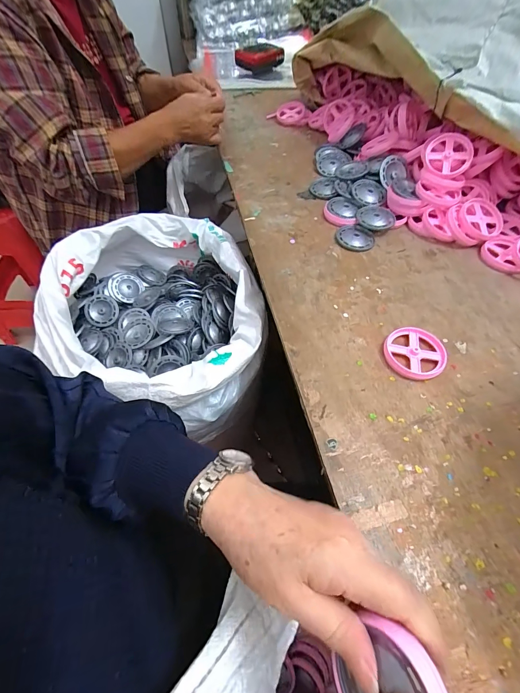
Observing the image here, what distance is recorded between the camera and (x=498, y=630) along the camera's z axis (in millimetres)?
227

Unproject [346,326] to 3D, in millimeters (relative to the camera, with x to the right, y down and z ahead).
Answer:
(104, -24, 386)

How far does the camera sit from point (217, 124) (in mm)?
615

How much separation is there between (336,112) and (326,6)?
2.639ft

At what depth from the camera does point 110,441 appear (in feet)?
0.83

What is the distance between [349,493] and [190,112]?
2.145 feet

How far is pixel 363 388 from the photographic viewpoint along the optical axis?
0.34m

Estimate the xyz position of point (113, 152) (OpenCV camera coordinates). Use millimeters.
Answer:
(-258, -343, 566)

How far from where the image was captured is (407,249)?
0.47 m

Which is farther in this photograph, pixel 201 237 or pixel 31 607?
pixel 201 237

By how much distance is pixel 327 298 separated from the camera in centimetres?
41.3

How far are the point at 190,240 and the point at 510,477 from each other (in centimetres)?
59.2

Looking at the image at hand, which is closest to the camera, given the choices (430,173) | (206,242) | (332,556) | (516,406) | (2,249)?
(332,556)

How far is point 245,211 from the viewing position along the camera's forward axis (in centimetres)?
52.3

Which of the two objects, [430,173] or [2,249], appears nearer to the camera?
[430,173]

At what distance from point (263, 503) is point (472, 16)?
0.80 meters

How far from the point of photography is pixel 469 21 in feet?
1.76

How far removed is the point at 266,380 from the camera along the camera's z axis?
73.9 cm

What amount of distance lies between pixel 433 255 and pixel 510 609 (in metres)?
0.40

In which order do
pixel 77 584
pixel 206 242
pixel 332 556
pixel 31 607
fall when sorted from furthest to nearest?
pixel 206 242
pixel 77 584
pixel 31 607
pixel 332 556

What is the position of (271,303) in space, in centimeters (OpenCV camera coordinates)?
(1.5, -5.4, 39.9)

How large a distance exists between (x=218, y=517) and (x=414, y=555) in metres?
0.17

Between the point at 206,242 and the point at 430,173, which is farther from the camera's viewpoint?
the point at 206,242
